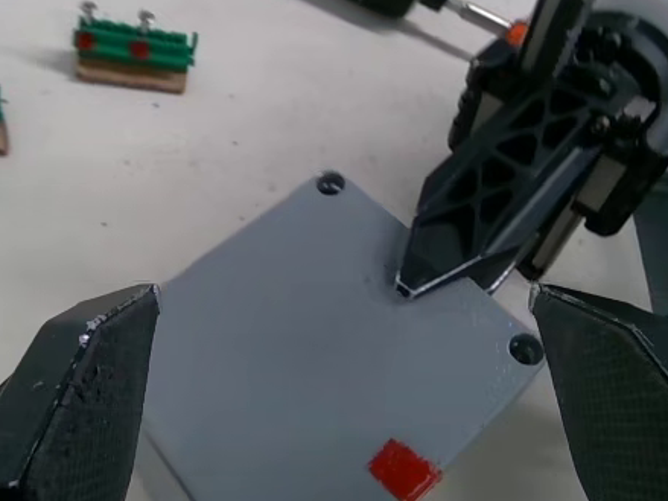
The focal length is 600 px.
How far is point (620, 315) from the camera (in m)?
0.079
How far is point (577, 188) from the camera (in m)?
0.163
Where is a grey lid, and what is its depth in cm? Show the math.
Pixel: (320, 378)
Edges: (190, 265), (380, 450)
Size in the image = √((380 - 190)² + (450 - 265)²) = 265 px
True size ≈ 5.8 cm
Depth = focal length · true size / size in the image = 600 · 5.8 / 265 = 13.1 cm
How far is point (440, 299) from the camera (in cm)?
13.6
